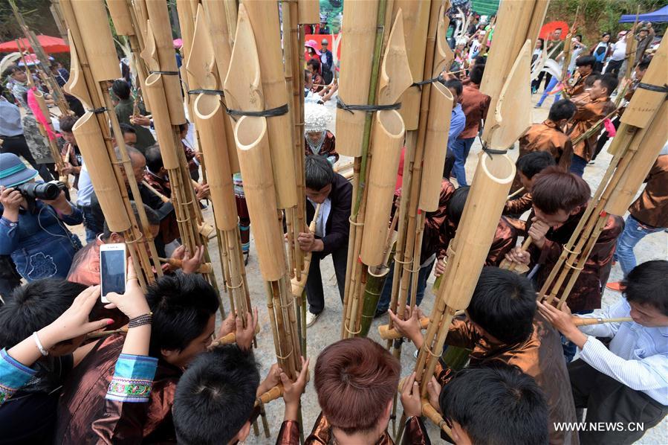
How far does the smartphone lie from the point of view of this shot, in mm?
=> About 1137 millimetres.
Can you tell me whether the camera or the surface at (407, 228) is closer to the camera?
=> Going with the surface at (407, 228).
In three-dimensional space, how far apart are the camera located at (41, 190) and the man blowing into pipe located at (558, 231), in mm?
=> Approximately 2016 millimetres.
How far from the shiny brown silk jacket located at (592, 265) is the smartphone located at (112, 269), in mm?
=> That's roughly 1677 millimetres.
